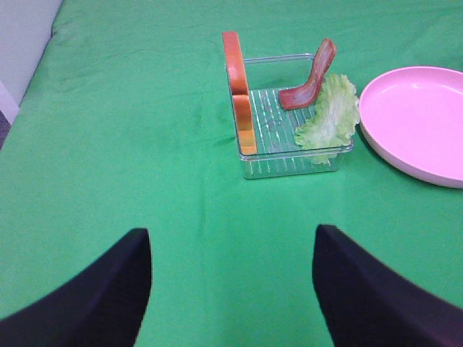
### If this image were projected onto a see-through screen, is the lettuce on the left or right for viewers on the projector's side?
right

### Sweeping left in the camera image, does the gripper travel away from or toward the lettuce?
away from

